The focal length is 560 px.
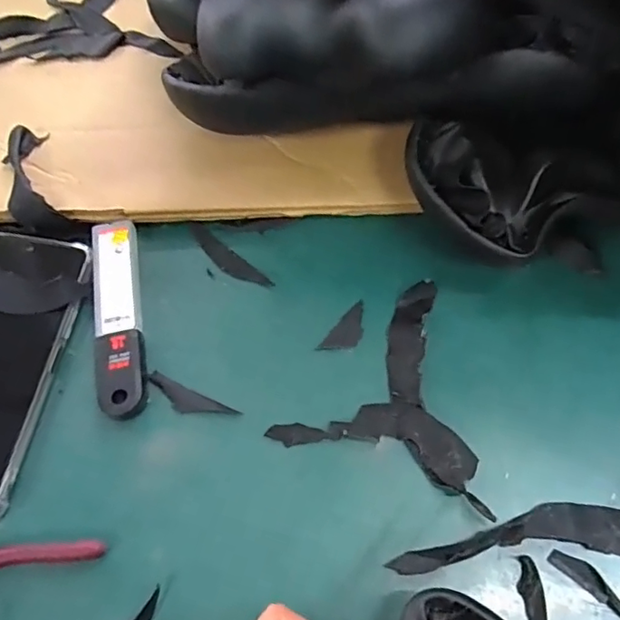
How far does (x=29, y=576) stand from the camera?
291 millimetres

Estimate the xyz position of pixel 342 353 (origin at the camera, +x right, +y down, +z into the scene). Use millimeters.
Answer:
(19, 25, 331)

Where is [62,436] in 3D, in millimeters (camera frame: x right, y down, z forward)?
(-138, 71, 319)

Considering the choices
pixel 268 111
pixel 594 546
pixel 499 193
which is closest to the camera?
pixel 594 546

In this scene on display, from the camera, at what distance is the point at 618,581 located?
0.862 feet

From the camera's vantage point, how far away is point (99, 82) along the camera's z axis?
433 millimetres

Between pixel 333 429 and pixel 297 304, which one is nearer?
pixel 333 429

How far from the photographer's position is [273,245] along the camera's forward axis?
0.368m

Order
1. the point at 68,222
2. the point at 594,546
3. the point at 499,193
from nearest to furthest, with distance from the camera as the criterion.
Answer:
the point at 594,546 → the point at 499,193 → the point at 68,222

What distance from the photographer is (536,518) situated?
0.901 ft

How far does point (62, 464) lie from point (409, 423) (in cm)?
19.1

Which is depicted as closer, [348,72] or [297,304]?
[348,72]

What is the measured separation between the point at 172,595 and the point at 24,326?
174 millimetres

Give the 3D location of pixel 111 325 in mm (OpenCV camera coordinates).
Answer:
(-116, 9, 337)

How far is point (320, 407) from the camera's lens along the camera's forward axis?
0.313m

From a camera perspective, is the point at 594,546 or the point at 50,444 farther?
the point at 50,444

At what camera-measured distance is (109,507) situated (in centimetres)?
30.4

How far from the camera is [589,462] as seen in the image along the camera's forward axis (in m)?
0.289

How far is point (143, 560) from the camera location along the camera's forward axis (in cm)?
28.8

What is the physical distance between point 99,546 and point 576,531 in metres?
0.238

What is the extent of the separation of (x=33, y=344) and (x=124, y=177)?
12.7 cm

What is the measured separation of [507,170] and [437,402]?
13.3 cm

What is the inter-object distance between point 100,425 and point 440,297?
0.688 ft
